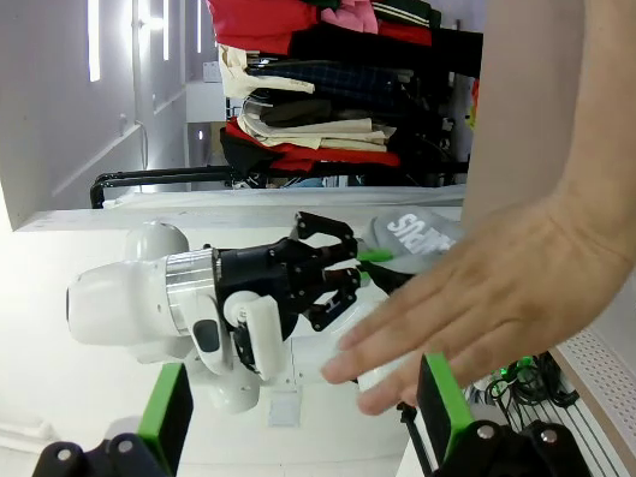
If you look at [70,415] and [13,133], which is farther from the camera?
[70,415]

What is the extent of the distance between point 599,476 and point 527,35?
2.655 ft

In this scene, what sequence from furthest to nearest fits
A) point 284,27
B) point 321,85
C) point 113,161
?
point 113,161, point 321,85, point 284,27

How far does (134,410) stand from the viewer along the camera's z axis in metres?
2.340

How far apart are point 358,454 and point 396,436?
0.936 ft

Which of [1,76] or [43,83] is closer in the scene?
[1,76]

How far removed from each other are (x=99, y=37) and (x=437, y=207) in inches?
103.68

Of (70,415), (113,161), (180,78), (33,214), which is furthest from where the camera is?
(180,78)

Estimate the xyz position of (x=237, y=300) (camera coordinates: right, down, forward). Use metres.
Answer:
(-0.070, 0.055, 0.377)

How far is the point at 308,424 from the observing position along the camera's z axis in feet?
7.870

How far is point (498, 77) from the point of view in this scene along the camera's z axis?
2.524 feet

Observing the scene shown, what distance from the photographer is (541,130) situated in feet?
2.134

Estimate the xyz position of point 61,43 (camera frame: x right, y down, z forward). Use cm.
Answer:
(-154.3, -119.5, 215.1)

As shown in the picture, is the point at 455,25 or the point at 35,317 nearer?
the point at 35,317

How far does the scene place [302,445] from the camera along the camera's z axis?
2509mm

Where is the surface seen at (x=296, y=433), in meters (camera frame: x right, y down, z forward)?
(-0.122, 1.165, 2.440)

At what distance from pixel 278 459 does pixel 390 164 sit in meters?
1.966

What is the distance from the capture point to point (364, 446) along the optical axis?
2551mm

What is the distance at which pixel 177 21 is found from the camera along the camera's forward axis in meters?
4.995

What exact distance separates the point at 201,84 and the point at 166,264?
570.7 centimetres

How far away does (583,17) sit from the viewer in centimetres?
49.8

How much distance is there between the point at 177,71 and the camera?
5180 millimetres

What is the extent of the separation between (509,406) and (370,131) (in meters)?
1.315
